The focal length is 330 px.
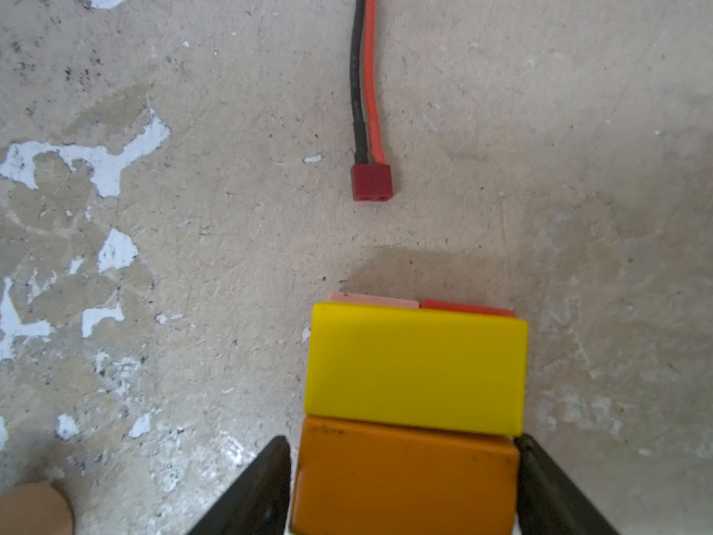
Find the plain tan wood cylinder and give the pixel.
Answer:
(1, 522)

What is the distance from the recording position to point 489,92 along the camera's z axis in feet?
0.39

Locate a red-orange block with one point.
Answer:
[467, 307]

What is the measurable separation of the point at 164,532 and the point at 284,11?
0.594 ft

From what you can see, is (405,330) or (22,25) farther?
(22,25)

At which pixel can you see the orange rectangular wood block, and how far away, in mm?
(403, 489), 84 mm

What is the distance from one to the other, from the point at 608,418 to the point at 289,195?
0.441ft

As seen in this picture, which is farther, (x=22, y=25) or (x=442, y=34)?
(x=22, y=25)

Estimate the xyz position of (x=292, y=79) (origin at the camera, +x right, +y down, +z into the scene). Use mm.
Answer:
(-23, -66, 128)

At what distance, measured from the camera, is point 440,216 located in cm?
11.7

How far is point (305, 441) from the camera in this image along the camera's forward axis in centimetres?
8.9

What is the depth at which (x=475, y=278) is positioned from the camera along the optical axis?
114 millimetres

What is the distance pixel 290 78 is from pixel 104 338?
0.11m

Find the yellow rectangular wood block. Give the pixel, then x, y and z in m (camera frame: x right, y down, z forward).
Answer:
(416, 368), at (0.016, 0.025, 0.086)

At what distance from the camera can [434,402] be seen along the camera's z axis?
0.09m

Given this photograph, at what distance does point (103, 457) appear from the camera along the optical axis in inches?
5.07

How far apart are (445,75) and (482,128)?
23mm

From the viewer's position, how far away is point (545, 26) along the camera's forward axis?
11.6 centimetres

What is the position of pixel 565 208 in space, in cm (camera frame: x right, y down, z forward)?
(7.5, -2.0, 11.1)

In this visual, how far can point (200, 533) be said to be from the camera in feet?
0.22

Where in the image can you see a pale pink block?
[372, 299]

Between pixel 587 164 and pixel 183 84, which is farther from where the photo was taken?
pixel 183 84
